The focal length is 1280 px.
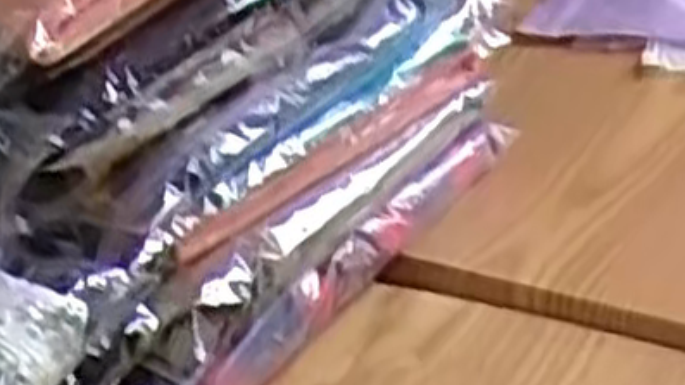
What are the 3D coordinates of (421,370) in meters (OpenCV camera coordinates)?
(0.035, 0.078, 0.566)

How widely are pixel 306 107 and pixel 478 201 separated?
0.170m

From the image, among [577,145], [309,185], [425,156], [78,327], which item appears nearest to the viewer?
[78,327]

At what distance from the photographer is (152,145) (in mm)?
511

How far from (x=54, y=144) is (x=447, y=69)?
25.5cm

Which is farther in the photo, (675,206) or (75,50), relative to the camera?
(675,206)

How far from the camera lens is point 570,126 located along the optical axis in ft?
2.391

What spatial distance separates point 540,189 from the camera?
2.298ft

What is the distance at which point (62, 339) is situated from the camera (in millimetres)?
442

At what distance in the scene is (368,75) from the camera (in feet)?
1.908

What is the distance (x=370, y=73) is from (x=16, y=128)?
0.187 metres

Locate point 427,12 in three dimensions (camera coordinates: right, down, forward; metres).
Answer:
(0.041, -0.087, 0.616)

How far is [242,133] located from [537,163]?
0.245 meters

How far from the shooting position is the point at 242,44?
0.535 metres

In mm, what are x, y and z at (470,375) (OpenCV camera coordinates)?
(56, 79, 558)

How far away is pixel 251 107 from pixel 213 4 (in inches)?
1.77

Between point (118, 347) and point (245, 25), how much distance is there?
0.140 meters

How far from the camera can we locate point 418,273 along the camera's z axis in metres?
0.631

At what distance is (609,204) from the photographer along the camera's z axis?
681 millimetres

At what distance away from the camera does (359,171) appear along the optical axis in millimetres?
611

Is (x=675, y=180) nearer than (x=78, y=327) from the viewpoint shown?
No

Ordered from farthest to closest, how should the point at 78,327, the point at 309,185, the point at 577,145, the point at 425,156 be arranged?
1. the point at 577,145
2. the point at 425,156
3. the point at 309,185
4. the point at 78,327

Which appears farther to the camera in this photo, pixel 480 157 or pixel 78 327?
pixel 480 157
